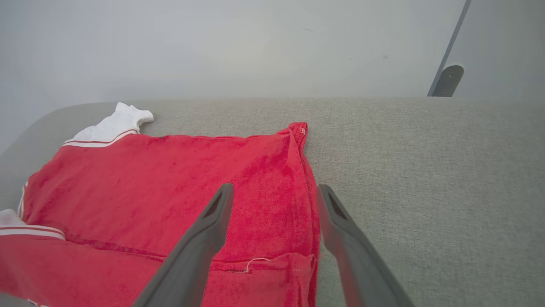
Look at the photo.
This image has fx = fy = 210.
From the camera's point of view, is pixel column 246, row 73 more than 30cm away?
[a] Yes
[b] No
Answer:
a
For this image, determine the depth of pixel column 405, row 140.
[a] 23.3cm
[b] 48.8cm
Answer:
a
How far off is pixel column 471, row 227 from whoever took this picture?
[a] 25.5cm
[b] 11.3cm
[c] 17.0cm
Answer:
c
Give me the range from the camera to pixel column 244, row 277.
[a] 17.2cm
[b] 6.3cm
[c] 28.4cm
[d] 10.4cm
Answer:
a
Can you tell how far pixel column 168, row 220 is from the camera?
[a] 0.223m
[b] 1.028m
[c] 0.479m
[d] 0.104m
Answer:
a
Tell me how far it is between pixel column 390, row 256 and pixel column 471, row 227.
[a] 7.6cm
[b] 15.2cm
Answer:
a
